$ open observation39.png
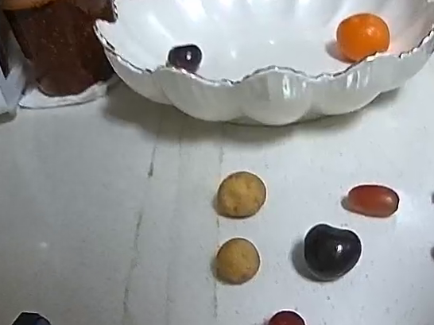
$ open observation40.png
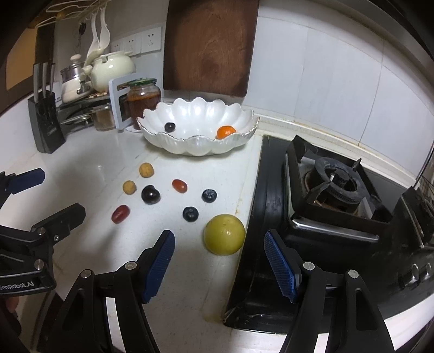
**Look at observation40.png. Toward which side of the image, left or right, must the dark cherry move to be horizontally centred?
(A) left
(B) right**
B

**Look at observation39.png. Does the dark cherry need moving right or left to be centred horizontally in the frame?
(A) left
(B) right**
A

